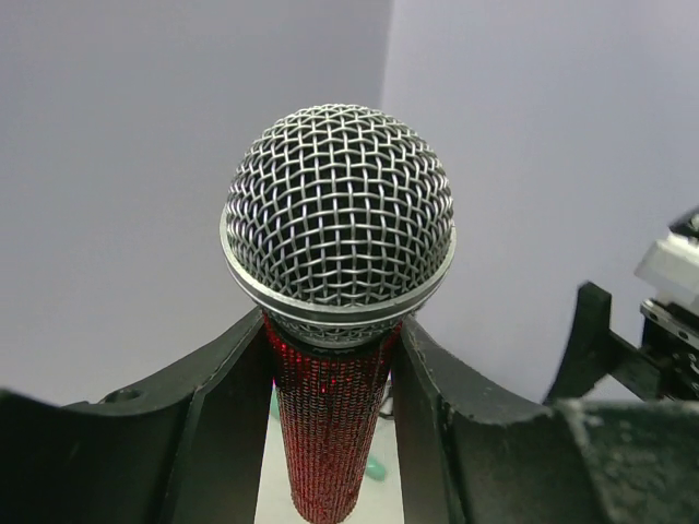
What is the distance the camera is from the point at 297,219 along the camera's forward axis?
0.081m

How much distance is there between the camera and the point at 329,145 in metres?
0.083

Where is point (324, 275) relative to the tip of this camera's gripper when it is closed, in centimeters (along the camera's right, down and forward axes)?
(0.1, -1.5, -6.7)

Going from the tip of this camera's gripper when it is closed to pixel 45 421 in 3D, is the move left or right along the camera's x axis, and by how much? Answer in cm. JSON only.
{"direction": "left", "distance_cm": 1.8}

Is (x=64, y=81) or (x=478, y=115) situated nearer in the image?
(x=64, y=81)

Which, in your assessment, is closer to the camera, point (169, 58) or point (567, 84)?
point (169, 58)

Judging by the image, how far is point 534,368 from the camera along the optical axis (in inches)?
30.64

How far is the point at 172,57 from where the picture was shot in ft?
1.664

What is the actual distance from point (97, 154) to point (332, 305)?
0.513 metres

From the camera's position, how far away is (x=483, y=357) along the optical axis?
0.846 m

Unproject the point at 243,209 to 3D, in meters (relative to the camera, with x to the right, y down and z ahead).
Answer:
(-0.021, -0.012, 0.089)

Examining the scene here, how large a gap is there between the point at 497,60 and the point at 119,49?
52.7 cm

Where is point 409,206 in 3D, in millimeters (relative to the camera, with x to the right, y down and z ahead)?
(12, -12, 84)

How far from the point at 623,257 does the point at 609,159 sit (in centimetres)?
14.4

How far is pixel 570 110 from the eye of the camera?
615 millimetres

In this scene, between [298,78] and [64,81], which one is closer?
[64,81]

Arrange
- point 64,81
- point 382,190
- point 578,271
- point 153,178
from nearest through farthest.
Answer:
point 382,190
point 64,81
point 153,178
point 578,271

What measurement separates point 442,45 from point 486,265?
0.387 m

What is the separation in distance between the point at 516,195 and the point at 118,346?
0.656m

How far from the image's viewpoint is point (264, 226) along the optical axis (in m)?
0.084

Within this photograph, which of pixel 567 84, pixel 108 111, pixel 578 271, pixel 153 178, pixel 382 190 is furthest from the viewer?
pixel 578 271

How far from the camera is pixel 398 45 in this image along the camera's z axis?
0.766 meters

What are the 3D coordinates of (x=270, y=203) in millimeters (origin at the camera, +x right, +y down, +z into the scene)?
(-15, -12, 84)

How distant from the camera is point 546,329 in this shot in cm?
74.2

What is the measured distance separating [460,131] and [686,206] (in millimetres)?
345

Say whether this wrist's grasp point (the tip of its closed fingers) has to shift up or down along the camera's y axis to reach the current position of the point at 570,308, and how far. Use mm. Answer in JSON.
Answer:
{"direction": "down", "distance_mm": 51}

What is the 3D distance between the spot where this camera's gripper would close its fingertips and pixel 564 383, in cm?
25.9
